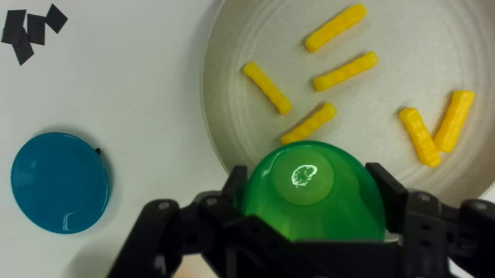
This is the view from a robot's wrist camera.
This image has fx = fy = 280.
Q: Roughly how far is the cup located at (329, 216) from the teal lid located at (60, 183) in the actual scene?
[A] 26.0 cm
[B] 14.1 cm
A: [A] 26.0 cm
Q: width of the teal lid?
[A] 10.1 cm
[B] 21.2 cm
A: [A] 10.1 cm
